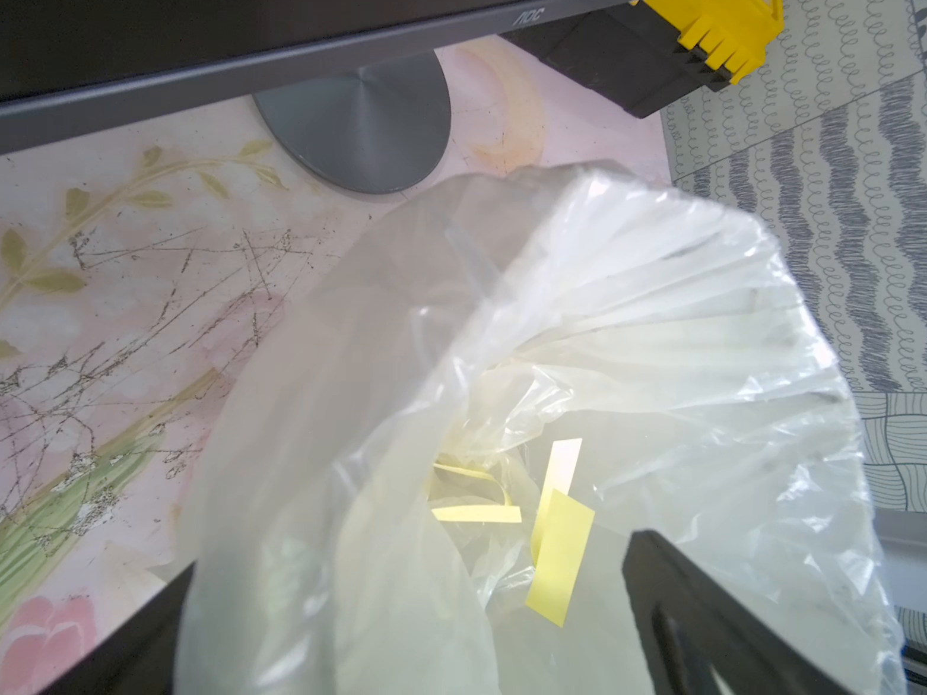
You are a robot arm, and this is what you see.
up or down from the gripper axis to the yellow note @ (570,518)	down
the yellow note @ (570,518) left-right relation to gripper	right
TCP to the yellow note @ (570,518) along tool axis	0.087 m
